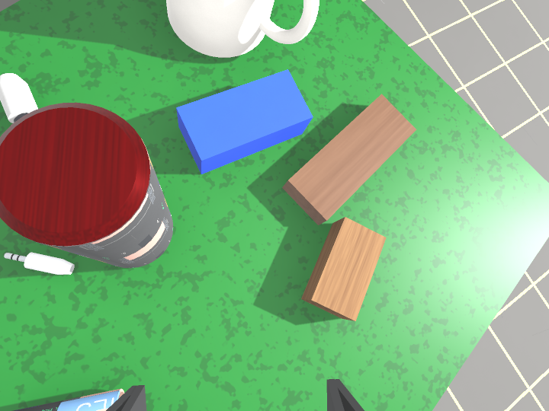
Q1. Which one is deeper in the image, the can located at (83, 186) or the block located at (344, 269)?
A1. block

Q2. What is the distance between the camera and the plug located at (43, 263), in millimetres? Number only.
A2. 231

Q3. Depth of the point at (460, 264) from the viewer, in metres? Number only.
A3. 0.30

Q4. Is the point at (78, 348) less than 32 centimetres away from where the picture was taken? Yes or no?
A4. Yes

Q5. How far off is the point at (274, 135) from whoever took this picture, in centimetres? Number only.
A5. 27

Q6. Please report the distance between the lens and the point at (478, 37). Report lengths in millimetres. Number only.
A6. 356

